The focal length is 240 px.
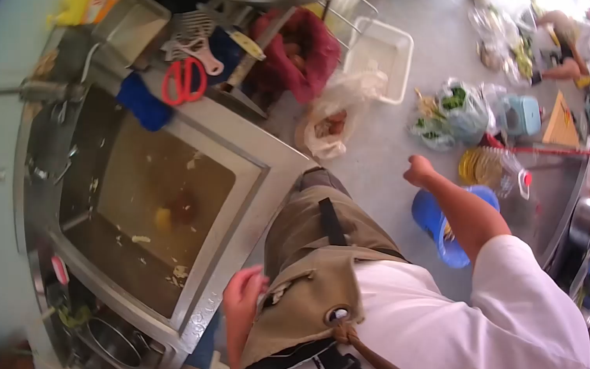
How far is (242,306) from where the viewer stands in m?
0.344

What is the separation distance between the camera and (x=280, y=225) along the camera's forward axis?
0.715 m

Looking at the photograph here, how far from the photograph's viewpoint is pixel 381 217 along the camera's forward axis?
4.326ft

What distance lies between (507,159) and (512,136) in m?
0.473

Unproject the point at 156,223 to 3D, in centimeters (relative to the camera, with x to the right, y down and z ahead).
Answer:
(-43.2, 11.8, 65.3)

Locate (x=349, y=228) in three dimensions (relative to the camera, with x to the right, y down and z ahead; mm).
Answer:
(111, 90, 476)

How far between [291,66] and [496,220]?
81.2 cm

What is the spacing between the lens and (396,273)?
11.92 inches

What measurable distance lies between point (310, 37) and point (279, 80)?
0.799 feet

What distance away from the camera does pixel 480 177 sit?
1.137 m

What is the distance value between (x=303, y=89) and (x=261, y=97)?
347 mm

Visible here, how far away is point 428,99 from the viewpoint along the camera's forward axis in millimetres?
1111

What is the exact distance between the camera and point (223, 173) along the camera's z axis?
0.615m

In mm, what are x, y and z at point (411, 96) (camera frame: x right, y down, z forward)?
(672, -520, 1216)

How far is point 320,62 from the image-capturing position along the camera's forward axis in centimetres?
87.5

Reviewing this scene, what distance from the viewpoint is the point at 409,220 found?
52.19 inches

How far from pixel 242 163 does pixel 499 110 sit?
170.1cm
